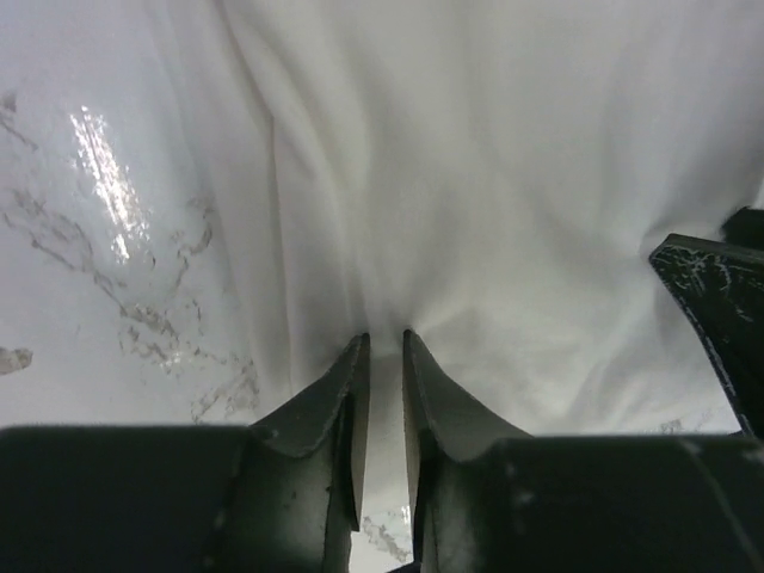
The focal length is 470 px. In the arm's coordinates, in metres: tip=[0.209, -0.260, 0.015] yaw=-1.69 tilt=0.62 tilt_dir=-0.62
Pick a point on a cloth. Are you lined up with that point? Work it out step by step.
Cloth: pixel (462, 172)
Where the gripper would land if lowered straight down: (380, 342)
Gap right in the image ≈ 0.026 m
Gap up in the image ≈ 0.053 m
Image right, in the arm's axes = (cos(yaw), sin(yaw)) = (cos(-1.69), sin(-1.69)) = (-0.119, -0.993)
Image up, in the arm's axes = (-sin(yaw), cos(yaw)) = (0.993, -0.119)
Move = gap right × image right + gap up × image up = 0.026 × (-0.119, -0.993) + 0.053 × (0.993, -0.119) = (0.050, -0.032) m
Goal = tip + move = (0.209, -0.260) + (0.050, -0.032) = (0.259, -0.292) m
Distance to move = √(0.050² + (-0.032)²) = 0.059 m
Lined up (within 0.02 m)? 0.059 ≥ 0.02, so no
